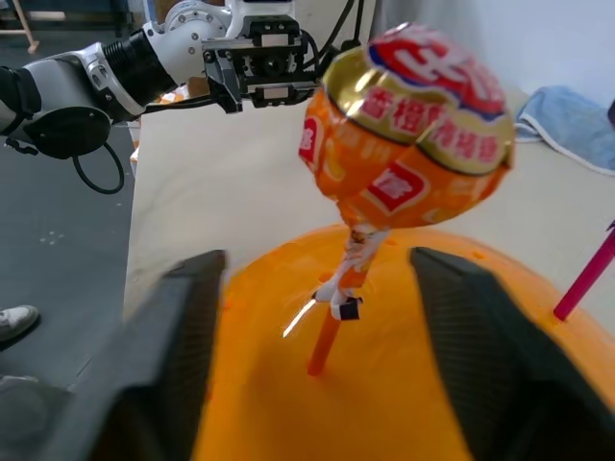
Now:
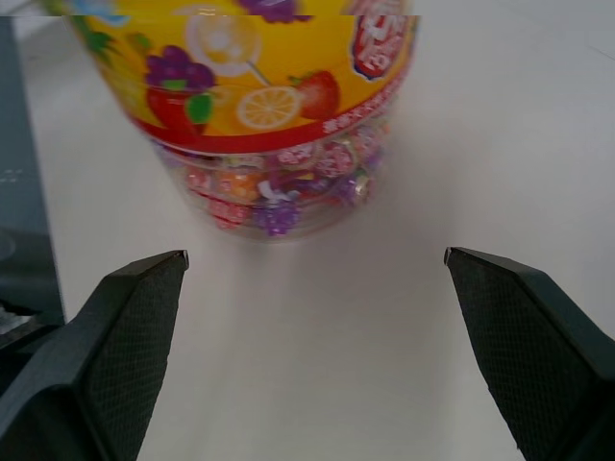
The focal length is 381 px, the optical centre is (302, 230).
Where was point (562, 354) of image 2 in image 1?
on the gripper
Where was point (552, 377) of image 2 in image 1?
on the gripper
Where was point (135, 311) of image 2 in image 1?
on the gripper
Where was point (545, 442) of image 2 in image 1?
on the gripper
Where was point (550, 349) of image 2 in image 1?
on the gripper
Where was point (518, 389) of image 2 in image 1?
on the gripper
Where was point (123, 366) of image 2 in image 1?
on the gripper
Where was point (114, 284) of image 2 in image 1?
on the gripper
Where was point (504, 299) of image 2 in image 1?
on the gripper
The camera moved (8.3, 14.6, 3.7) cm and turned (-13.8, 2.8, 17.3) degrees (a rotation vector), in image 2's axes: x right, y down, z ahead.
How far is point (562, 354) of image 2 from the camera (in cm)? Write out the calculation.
In image 1: it moves with the camera, so can't triangulate
Depth by eye ≈ 6.0 cm
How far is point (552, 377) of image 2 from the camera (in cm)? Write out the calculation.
In image 1: it moves with the camera, so can't triangulate
Depth by eye ≈ 6.2 cm
